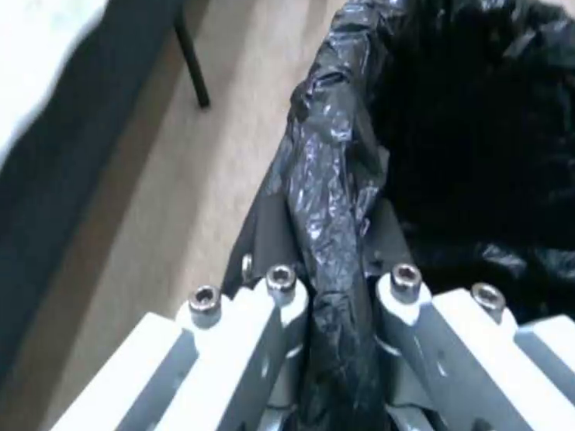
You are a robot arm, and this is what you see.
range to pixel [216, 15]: 39.7 inches
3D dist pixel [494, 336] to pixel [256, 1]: 41.5 inches
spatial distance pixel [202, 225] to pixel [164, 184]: 4.9 inches
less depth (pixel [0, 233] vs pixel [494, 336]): pixel [494, 336]
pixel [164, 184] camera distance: 28.0 inches
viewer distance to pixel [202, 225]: 25.4 inches
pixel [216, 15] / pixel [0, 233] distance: 32.3 inches
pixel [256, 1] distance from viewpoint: 39.8 inches
